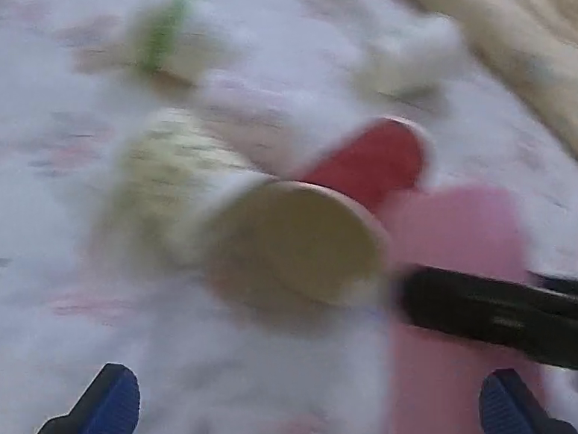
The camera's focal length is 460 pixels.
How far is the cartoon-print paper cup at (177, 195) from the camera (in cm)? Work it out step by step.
Actual size ≈ 5.8 cm
Edge pixels: (153, 225), (222, 142)
Apparent size = sqrt((222 - 153)^2 + (225 - 142)^2) = 108 px
Distance = focal length * actual size / apparent size = 460 * 5.8 / 108 = 24.7 cm
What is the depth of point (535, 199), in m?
0.418
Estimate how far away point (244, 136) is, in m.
0.273
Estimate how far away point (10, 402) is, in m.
0.188
